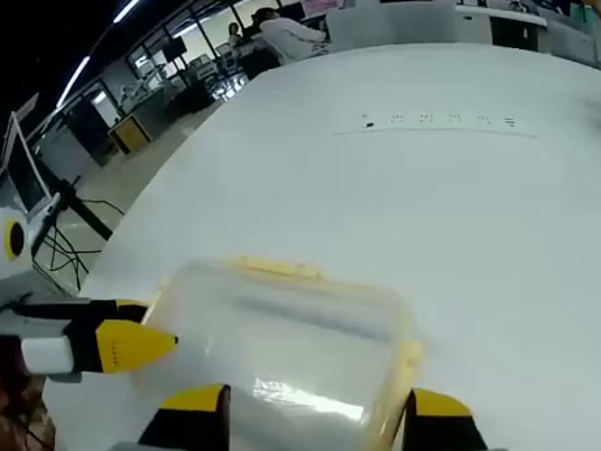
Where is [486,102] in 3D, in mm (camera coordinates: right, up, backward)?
(291, 209, -334)

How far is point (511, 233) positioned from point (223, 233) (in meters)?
0.311

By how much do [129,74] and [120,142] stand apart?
4.934 ft

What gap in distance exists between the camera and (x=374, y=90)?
468mm

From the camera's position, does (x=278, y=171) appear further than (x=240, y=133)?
No

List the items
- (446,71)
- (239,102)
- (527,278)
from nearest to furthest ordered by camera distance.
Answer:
(527,278) → (446,71) → (239,102)

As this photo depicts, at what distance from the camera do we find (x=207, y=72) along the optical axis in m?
3.968

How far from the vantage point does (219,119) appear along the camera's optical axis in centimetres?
69.6

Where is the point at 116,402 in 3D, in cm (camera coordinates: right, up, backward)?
(-22.0, -19.6, -21.7)

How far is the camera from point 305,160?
37.2 cm

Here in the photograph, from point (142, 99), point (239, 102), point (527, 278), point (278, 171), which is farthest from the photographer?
point (142, 99)

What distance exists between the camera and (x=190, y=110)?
4.110 metres

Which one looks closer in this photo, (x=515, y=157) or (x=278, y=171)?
(x=515, y=157)

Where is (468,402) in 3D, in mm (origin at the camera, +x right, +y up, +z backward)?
(108, -110, -124)

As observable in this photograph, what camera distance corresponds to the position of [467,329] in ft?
0.515

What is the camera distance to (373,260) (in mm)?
227

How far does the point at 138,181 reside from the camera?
9.098 feet

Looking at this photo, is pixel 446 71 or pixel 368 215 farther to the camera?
pixel 446 71

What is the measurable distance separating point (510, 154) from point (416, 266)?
0.651ft

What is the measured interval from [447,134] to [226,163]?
14.02 inches

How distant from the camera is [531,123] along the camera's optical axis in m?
0.270

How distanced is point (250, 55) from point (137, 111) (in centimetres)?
193.5

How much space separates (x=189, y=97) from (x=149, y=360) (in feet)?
15.553
